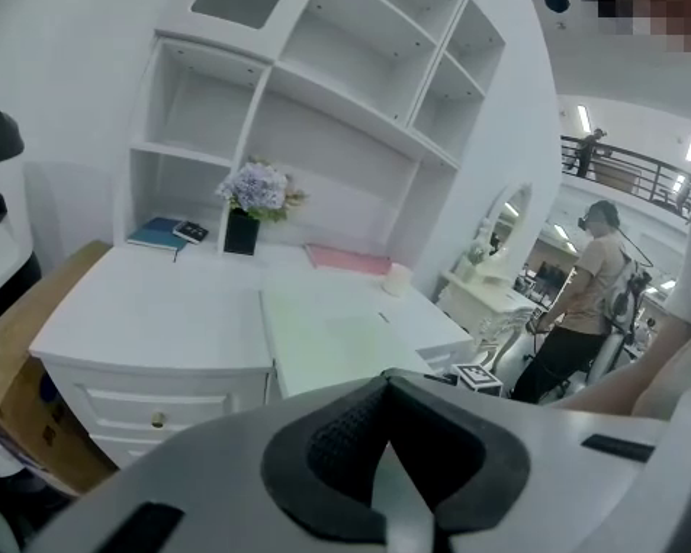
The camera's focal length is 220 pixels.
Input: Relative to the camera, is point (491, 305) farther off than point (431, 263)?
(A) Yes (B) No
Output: (B) No
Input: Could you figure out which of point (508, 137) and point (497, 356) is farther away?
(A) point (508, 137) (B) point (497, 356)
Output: (B) point (497, 356)
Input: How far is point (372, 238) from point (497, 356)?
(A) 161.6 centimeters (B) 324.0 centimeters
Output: (A) 161.6 centimeters
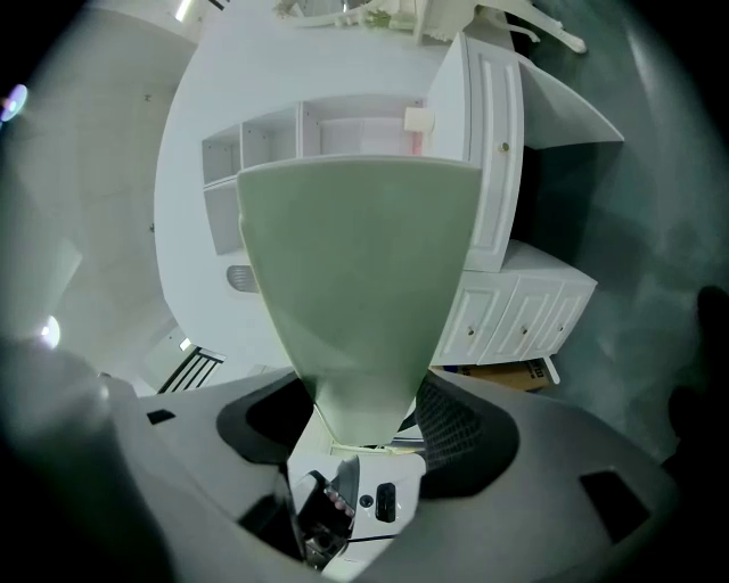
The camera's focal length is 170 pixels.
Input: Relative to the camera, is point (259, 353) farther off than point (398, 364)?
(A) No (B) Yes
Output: (B) Yes
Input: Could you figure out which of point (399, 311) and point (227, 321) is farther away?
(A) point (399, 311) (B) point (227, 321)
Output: (B) point (227, 321)
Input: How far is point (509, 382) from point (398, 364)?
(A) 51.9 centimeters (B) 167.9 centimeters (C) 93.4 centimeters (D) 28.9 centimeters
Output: (C) 93.4 centimeters
